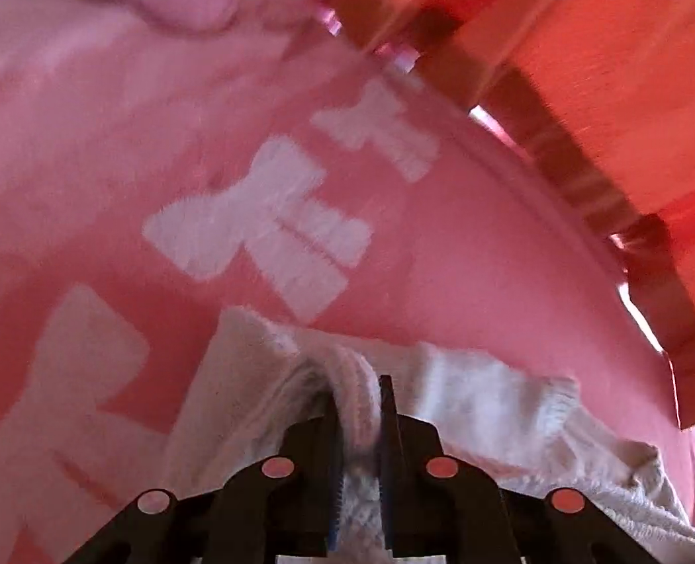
Quick one: depth of the small cream knitted garment at (494, 389) in centimeters? Answer in JSON.
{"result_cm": 20.0}
Camera-to-surface at (220, 157) range in centimeters? Answer in JSON.
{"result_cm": 20.2}
the depth at the pink fleece blanket at (30, 164) in centimeters? Answer in JSON.
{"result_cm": 13.9}
Find the depth of the surface at (159, 502). Report lengths in centimeters. Answer in JSON.
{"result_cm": 6.6}
